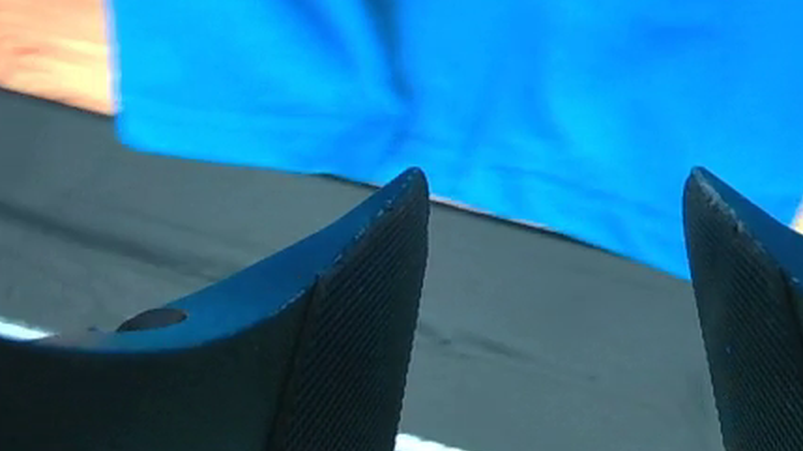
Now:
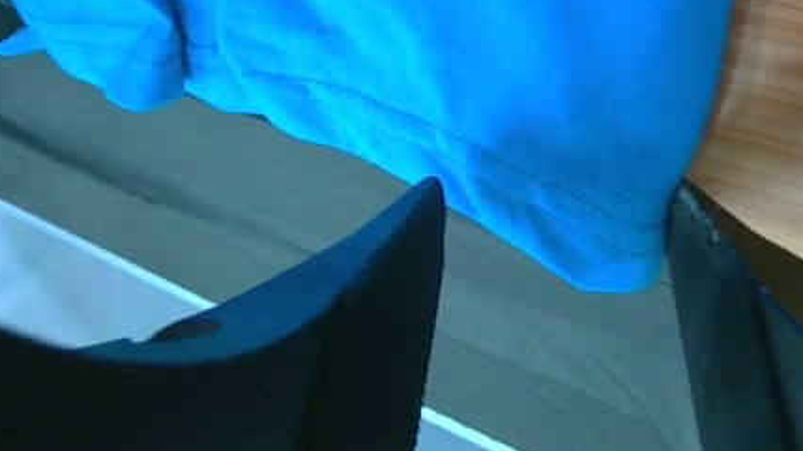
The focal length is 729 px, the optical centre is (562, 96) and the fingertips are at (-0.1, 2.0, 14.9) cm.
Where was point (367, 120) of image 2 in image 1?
[559, 197]
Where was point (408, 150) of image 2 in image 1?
[591, 216]
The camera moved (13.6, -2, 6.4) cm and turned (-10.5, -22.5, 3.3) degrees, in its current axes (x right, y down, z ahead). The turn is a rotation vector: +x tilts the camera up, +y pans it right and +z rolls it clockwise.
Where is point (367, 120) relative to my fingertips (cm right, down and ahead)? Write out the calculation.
In image 1: (559, 197)
Lens distortion: small
Corrected for the turn = (559, 197) rotated by (10.5, 22.5, -3.3) degrees = (862, 55)
Disparity in x = 862 - 367 = 495 px
Pixels from centre = 862 - 562 = 300 px
Depth = (focal length * move right - pixels from centre * move ahead) / disparity = (729 * 13.6 - 300 * 6.4) / 495 = (9914.4 - 1920) / 495 = 7994.4 / 495 = 16.2 cm
Right of the camera = (x - centre x) * depth / focal length = (367 - 562) * 16.2 / 729 = -4.3 cm
Down from the camera = (y - centre y) * depth / focal length = (120 - 96) * 16.2 / 729 = 0.5 cm
From the fingertips = (right, down, depth) - fingertips = (-4.3, 0.5, 16.2) - (-0.1, 2.0, 14.9) = (-4.2, -1.5, 1.3) cm
Between the fingers? no
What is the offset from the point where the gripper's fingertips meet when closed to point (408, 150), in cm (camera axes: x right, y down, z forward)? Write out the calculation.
In image 1: (591, 216)
Lens distortion: small
Corrected for the turn = (591, 216) rotated by (10.5, 22.5, -3.3) degrees = (900, 74)
Disparity in x = 900 - 408 = 492 px
Pixels from centre = 900 - 562 = 338 px
Depth = (focal length * move right - pixels from centre * move ahead) / disparity = (729 * 13.6 - 338 * 6.4) / 492 = (9914.4 - 2163.2) / 492 = 7751.2 / 492 = 15.8 cm
Right of the camera = (x - centre x) * depth / focal length = (408 - 562) * 15.8 / 729 = -3.3 cm
Down from the camera = (y - centre y) * depth / focal length = (150 - 96) * 15.8 / 729 = 1.2 cm
From the fingertips = (right, down, depth) - fingertips = (-3.3, 1.2, 15.8) - (-0.1, 2.0, 14.9) = (-3.2, -0.8, 0.9) cm
Between the fingers? maybe
